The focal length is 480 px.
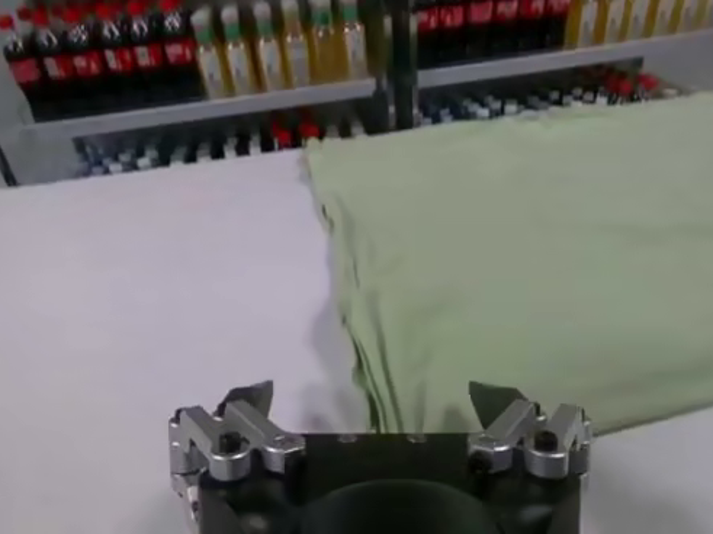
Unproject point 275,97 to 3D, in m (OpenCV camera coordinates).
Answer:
(-0.206, -0.424, 1.205)

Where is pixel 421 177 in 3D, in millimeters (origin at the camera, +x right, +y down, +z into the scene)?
(66, -90, 491)

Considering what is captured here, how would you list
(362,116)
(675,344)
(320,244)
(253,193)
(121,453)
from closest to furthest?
(121,453), (675,344), (320,244), (253,193), (362,116)

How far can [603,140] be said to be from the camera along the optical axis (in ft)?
1.787

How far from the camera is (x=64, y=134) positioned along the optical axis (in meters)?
1.187

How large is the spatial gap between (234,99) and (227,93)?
33 millimetres

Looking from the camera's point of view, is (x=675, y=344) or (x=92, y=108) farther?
(x=92, y=108)

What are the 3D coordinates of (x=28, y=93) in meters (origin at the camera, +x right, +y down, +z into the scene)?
(-0.791, -0.417, 1.128)

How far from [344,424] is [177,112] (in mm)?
1150

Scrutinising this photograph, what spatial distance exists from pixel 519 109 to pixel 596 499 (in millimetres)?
1361

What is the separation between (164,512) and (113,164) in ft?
4.131

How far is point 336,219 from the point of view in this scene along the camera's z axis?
0.426 meters

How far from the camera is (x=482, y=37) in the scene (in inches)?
49.62

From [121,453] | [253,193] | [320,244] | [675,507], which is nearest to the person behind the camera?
[675,507]

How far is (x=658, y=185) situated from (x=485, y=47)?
0.974m

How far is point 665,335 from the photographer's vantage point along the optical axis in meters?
0.281

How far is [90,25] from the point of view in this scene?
1095mm

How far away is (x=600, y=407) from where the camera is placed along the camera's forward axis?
242 millimetres

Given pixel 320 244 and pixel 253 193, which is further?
pixel 253 193

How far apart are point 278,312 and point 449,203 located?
201mm

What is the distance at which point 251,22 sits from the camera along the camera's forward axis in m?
1.170

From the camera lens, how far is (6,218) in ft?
1.585

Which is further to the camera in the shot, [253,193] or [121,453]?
[253,193]
